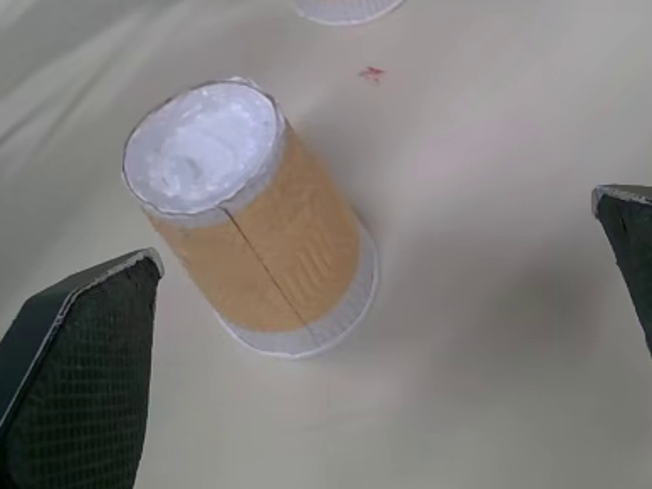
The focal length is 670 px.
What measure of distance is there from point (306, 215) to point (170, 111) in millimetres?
52

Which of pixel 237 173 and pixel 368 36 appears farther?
pixel 368 36

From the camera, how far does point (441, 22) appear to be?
30.7 centimetres

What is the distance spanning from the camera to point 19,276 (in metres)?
0.287

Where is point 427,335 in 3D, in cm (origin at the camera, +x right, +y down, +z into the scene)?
(3.5, 3.1, 22.8)

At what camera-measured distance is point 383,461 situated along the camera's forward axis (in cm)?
21.0

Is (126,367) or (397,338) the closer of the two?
(126,367)

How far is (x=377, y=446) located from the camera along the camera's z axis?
21.3cm

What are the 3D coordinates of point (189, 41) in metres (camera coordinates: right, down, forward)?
(-0.072, -0.107, 0.340)

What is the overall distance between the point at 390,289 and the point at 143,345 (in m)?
0.153

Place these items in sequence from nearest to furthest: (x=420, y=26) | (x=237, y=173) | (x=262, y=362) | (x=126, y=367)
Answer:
1. (x=126, y=367)
2. (x=237, y=173)
3. (x=262, y=362)
4. (x=420, y=26)

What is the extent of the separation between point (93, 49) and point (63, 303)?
31.7cm

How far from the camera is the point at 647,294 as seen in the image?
0.289ft

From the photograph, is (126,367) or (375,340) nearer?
(126,367)

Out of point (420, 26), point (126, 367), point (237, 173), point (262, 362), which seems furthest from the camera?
point (420, 26)

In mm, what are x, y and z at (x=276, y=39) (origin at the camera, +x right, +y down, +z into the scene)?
(-25, -102, 325)

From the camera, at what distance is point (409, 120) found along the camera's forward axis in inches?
10.99

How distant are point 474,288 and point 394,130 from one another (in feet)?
0.265

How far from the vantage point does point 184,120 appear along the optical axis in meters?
0.197

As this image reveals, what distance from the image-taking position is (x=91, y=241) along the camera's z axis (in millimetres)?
288

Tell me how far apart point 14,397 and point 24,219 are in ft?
0.865

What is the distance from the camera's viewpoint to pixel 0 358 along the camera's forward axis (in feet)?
0.227

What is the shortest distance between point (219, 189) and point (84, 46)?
22.7cm
